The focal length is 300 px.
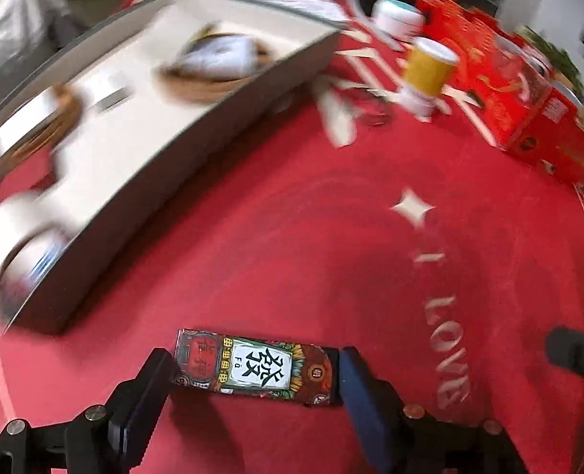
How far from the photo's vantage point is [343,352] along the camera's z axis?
0.352ft

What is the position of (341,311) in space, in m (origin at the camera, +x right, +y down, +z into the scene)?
(0.023, 0.033, 0.130)

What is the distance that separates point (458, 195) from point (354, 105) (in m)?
0.099

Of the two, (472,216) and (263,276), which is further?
(472,216)

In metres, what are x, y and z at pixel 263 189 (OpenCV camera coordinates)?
(-0.015, -0.026, 0.158)

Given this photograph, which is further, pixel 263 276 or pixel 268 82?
pixel 268 82

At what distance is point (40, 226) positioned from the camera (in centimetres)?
8.2

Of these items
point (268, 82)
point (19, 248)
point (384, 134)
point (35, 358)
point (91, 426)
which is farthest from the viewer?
point (384, 134)

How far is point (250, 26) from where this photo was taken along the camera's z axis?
0.230 m

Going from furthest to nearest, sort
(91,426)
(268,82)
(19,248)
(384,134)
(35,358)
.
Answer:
1. (384,134)
2. (268,82)
3. (35,358)
4. (19,248)
5. (91,426)

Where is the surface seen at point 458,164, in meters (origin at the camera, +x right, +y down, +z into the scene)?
(0.127, -0.058, 0.194)

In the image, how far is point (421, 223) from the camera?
0.528 feet

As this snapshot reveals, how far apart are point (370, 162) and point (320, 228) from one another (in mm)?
62

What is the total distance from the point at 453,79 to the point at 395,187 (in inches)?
9.10

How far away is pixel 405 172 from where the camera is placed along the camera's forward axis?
0.179 meters

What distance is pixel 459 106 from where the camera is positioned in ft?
0.799

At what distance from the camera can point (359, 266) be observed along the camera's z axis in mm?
142

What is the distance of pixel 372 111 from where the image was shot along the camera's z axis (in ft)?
0.671

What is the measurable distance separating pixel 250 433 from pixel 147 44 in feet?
1.028

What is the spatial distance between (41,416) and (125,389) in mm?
81

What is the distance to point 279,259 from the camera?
0.139 metres

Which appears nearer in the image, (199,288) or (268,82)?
(199,288)

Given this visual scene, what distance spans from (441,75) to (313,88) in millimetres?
101
